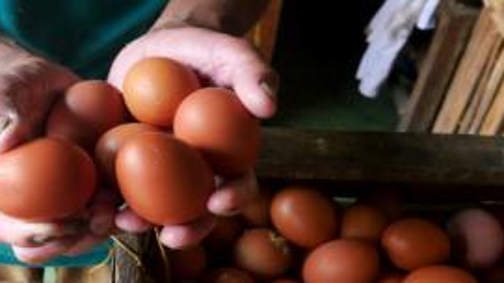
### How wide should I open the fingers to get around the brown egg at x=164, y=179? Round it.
4 centimetres

